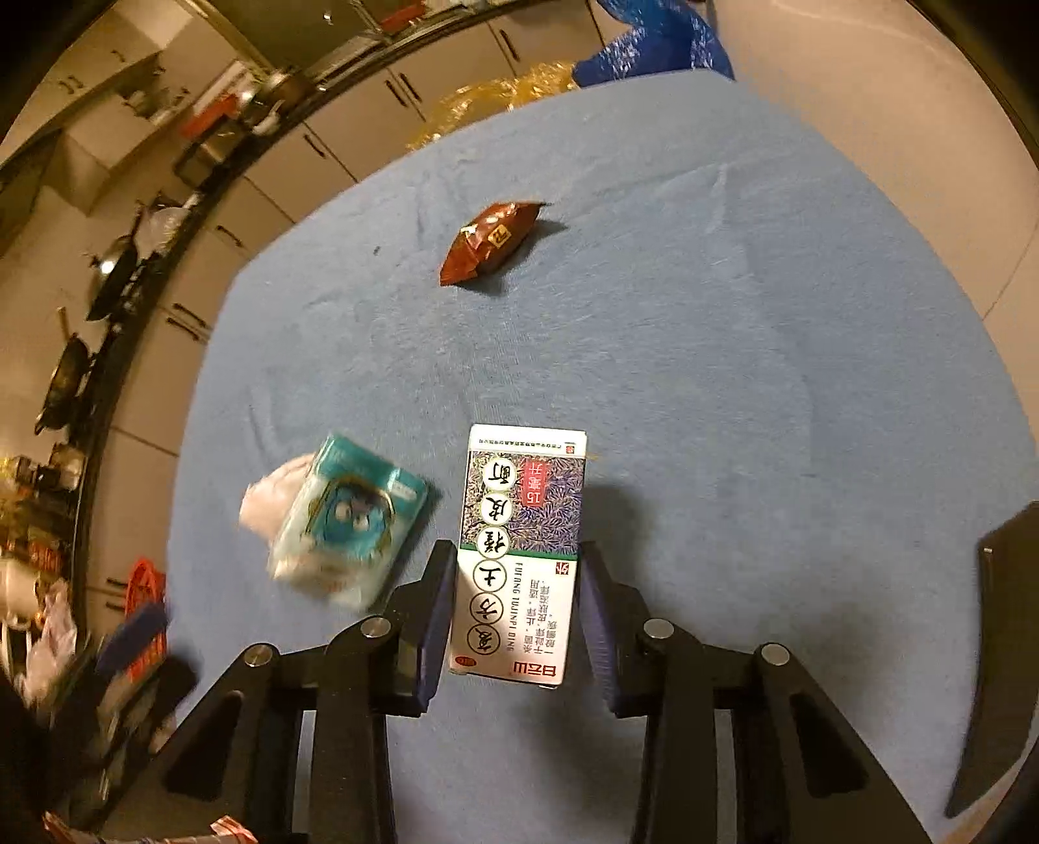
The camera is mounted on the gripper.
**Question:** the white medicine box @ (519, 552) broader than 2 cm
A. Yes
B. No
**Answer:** A

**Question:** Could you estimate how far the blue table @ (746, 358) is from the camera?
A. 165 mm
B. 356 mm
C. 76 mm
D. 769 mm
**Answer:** A

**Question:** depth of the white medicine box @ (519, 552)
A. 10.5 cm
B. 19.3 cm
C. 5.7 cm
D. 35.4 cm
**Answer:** A

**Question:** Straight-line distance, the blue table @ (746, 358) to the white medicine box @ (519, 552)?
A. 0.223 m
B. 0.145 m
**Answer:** B

